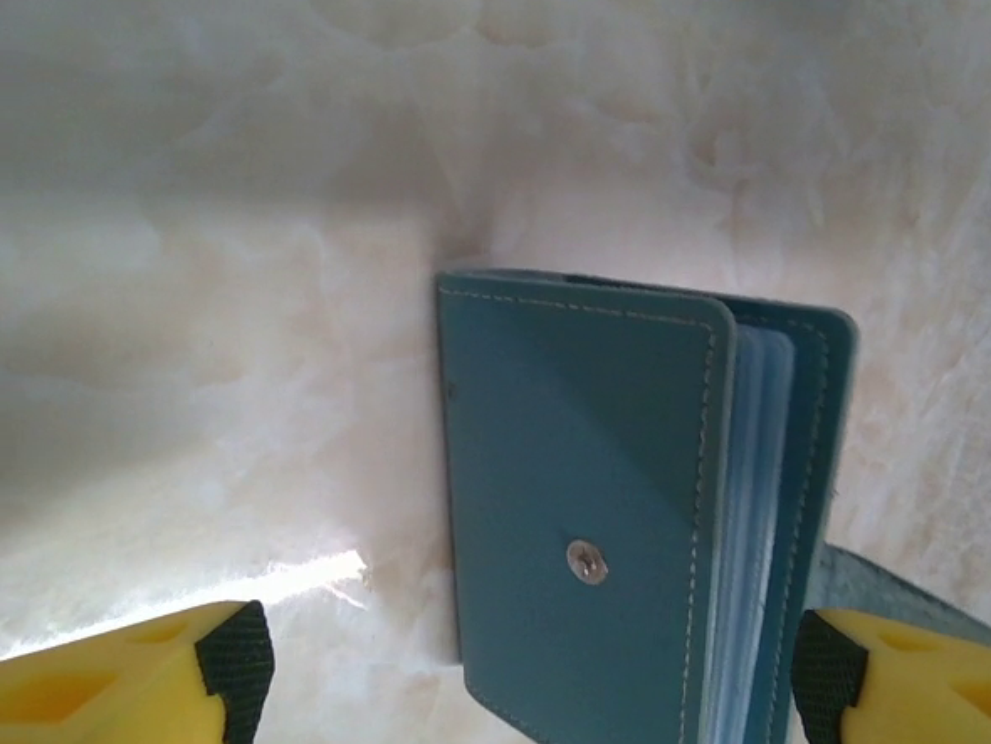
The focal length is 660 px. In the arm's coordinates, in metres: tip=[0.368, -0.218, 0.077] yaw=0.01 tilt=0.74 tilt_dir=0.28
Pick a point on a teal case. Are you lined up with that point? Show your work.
Teal case: at (588, 392)
Where the gripper would land if lowered straight down: (335, 499)
Error right in the picture ≈ 0.028 m
Error up in the picture ≈ 0.028 m
Picture right, in the arm's axes = (cos(yaw), sin(yaw)) = (cos(0.01), sin(0.01)) = (1.000, 0.010)
Picture up, in the arm's axes = (-sin(yaw), cos(yaw)) = (-0.010, 1.000)
Move = error right × picture right + error up × picture up = 0.028 × (1.000, 0.010) + 0.028 × (-0.010, 1.000) = (0.028, 0.028) m
Goal = tip + move = (0.368, -0.218) + (0.028, 0.028) = (0.396, -0.190) m
Length of the move = √(0.028² + 0.028²) = 0.040 m
Lined up (within 0.02 m)? 0.040 ≥ 0.02, so no
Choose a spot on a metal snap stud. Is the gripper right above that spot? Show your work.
Metal snap stud: at (583, 558)
Where the gripper would land if lowered straight down: (335, 499)
Error right in the picture ≈ 0.030 m
Error up in the picture ≈ -0.005 m
Picture right, in the arm's axes = (cos(yaw), sin(yaw)) = (cos(0.01), sin(0.01)) = (1.000, 0.010)
Picture up, in the arm's axes = (-sin(yaw), cos(yaw)) = (-0.010, 1.000)
Move = error right × picture right + error up × picture up = 0.030 × (1.000, 0.010) + (-0.005) × (-0.010, 1.000) = (0.030, -0.005) m
Goal = tip + move = (0.368, -0.218) + (0.030, -0.005) = (0.398, -0.223) m
Length of the move = √(0.030² + (-0.005)²) = 0.030 m
Lined up (within 0.02 m)? 0.030 ≥ 0.02, so no
